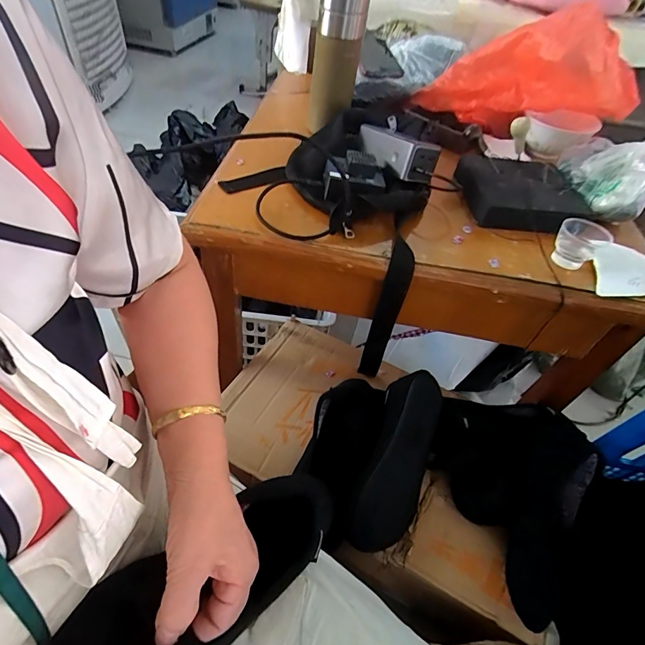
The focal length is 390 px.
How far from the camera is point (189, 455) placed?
28.1cm

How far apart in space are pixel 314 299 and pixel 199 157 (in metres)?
1.276

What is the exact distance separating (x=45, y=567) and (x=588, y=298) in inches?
22.82

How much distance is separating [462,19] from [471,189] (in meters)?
0.481

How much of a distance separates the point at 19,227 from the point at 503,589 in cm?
64.0

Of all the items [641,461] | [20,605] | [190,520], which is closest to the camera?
[20,605]

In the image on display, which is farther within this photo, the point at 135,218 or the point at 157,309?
the point at 157,309

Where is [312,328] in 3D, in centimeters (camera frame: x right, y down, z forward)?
(-2.2, 1.5, 78.7)

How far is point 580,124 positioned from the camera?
705mm

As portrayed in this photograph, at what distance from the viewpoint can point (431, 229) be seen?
0.543m

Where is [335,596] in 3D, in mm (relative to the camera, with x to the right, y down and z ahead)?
(12, 253, 347)

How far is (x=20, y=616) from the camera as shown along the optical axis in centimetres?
19.8

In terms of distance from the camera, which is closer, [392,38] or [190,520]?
[190,520]

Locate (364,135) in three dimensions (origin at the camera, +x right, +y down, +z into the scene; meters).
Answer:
(0.059, -0.267, 0.599)

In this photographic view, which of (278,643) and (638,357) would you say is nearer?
(278,643)

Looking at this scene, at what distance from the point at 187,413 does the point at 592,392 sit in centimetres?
121.6

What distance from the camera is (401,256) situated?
50.0 cm

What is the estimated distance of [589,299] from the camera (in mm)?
492

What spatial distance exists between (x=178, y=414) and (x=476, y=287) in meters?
0.372

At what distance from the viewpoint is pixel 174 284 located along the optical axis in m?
0.331

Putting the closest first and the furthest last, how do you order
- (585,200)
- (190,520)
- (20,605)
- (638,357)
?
(20,605)
(190,520)
(585,200)
(638,357)

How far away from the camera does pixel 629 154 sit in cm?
56.7

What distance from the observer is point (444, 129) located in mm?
692
